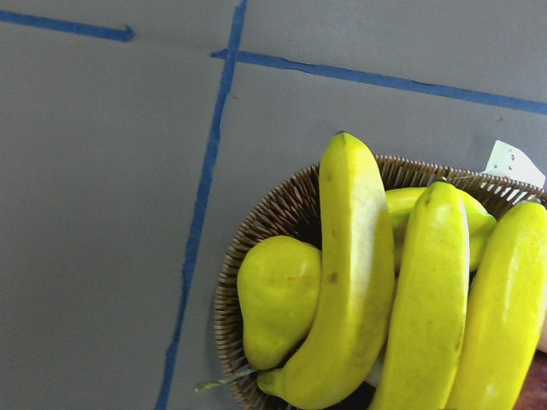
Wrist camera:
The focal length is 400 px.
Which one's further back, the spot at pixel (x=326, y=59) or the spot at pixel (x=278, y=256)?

The spot at pixel (x=326, y=59)

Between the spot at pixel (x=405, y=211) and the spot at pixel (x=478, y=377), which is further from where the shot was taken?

The spot at pixel (x=405, y=211)

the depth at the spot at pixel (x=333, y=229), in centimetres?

24.1 cm

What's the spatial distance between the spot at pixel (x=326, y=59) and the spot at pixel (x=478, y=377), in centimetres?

26.7 cm

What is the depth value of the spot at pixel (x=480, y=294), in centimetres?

23.7 cm

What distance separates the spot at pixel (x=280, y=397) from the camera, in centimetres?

26.1 cm

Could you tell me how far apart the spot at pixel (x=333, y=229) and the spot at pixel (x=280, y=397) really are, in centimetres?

11.9 cm

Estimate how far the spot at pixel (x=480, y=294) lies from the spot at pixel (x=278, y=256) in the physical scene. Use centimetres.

12.4 cm

